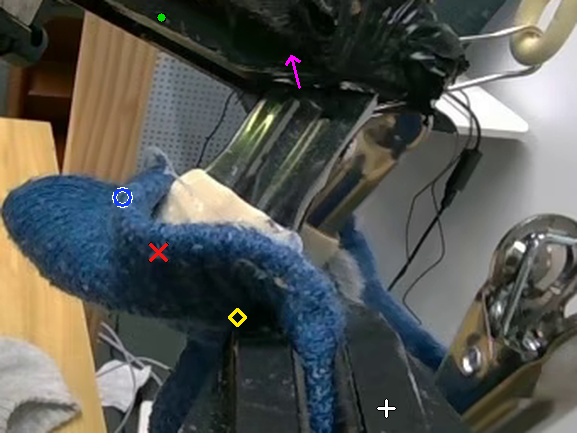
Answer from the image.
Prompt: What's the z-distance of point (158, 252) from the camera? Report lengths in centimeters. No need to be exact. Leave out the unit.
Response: 8

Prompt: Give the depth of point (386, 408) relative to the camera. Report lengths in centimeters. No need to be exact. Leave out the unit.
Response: 7

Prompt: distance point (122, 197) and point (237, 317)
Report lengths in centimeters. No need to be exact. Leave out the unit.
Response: 3

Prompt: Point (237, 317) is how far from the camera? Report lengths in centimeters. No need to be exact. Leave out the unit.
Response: 8

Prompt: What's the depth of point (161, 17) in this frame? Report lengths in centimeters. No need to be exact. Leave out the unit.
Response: 9

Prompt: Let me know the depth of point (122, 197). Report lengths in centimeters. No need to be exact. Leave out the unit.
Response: 10

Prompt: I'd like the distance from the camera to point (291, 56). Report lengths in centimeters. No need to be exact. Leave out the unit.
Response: 9

